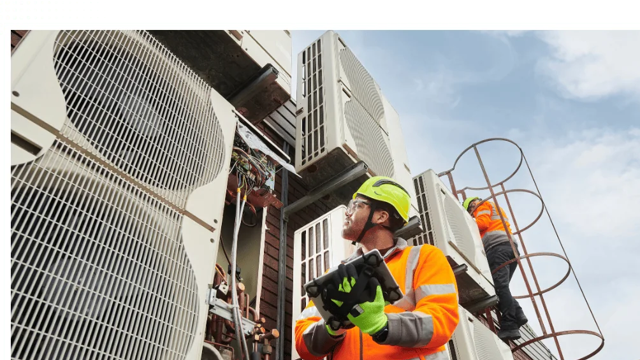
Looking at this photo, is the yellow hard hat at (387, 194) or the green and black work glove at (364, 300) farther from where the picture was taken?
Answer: the yellow hard hat
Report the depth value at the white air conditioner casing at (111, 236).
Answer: 1.97 m
